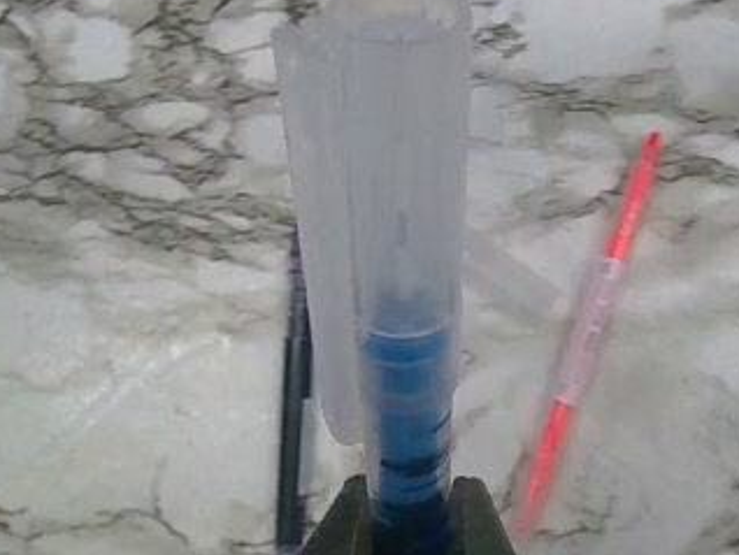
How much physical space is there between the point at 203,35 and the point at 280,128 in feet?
0.128

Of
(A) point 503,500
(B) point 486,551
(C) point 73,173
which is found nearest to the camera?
(B) point 486,551

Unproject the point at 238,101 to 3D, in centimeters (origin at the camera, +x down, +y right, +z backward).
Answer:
(-5.6, -4.1, -30.6)

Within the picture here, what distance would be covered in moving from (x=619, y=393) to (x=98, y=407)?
0.165 m

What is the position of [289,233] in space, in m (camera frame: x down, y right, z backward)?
(-0.013, -0.025, -0.298)

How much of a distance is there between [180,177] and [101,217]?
28 mm

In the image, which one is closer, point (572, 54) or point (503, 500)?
point (503, 500)

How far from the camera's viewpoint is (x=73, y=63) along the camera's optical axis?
0.309 m

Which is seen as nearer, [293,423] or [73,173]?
[293,423]

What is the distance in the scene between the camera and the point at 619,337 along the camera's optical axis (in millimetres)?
290

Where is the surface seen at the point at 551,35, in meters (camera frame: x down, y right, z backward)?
(-0.079, 0.060, -0.305)

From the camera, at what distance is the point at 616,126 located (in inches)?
11.81

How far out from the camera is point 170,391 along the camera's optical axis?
293 mm

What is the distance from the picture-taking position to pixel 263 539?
0.285 metres

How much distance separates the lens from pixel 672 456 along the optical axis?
0.283m

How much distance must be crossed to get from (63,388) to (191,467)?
47 mm

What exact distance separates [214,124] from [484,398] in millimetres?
123

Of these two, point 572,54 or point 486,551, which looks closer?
point 486,551

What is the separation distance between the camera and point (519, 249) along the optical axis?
0.968ft

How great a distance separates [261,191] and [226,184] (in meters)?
0.011

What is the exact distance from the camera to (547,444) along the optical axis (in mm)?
279

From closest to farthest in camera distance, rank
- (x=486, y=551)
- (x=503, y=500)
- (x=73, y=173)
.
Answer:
(x=486, y=551) → (x=503, y=500) → (x=73, y=173)

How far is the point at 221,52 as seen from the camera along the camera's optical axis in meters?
0.308
